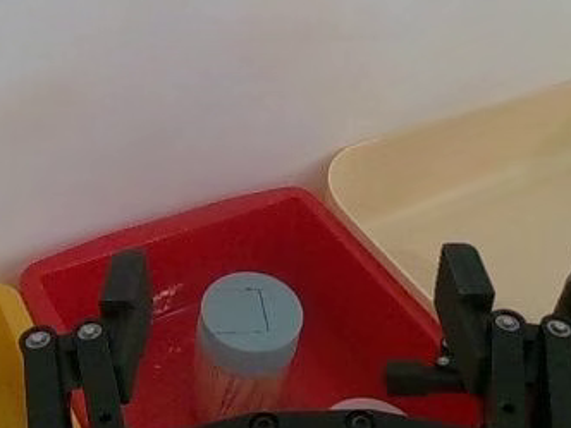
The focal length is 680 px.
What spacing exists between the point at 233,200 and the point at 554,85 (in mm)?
312

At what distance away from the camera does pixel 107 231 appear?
381mm

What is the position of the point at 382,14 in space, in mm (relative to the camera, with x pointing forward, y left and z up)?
(401, -57, 118)

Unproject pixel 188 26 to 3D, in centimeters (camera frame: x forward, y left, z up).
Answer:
(33.0, 4.8, 9.2)

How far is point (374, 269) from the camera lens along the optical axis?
0.377 meters

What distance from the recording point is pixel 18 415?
35.4 centimetres

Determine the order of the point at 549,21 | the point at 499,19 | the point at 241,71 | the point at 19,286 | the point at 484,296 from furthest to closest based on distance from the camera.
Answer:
the point at 549,21
the point at 499,19
the point at 241,71
the point at 19,286
the point at 484,296

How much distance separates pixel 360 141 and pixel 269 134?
0.263 ft

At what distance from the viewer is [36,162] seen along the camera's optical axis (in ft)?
1.077

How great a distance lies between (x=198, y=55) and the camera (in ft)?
1.130

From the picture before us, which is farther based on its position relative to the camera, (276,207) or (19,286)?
(276,207)

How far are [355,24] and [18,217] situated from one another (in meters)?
0.214

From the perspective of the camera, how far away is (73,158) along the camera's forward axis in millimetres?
339

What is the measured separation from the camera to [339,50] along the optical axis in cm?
39.8

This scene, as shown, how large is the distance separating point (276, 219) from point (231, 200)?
0.099 feet

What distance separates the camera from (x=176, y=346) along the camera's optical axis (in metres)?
0.403

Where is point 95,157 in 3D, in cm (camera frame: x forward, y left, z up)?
(34.6, 9.7, 2.9)

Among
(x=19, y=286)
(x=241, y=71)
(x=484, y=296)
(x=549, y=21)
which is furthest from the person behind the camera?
(x=549, y=21)

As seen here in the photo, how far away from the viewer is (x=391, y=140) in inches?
18.48

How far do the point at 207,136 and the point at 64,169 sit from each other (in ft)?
0.268

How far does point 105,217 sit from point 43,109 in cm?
8.0

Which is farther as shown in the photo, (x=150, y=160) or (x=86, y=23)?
(x=150, y=160)
